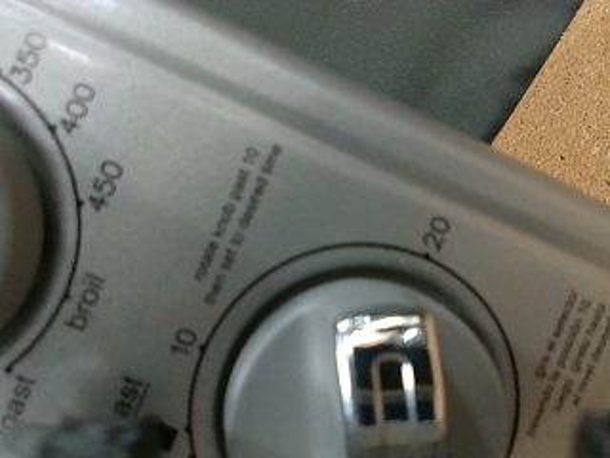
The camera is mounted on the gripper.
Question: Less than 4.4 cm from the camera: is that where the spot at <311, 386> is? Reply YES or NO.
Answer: NO

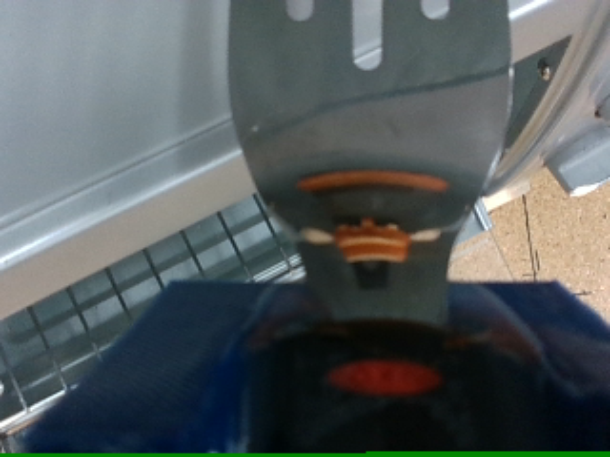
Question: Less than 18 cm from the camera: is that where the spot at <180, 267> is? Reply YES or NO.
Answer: NO

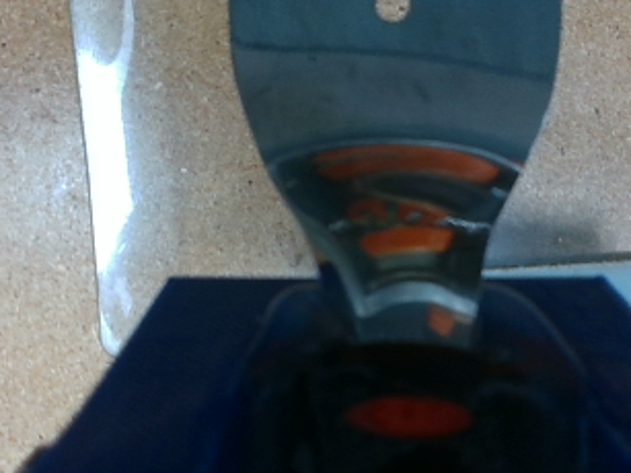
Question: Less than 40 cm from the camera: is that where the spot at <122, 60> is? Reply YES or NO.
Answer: YES

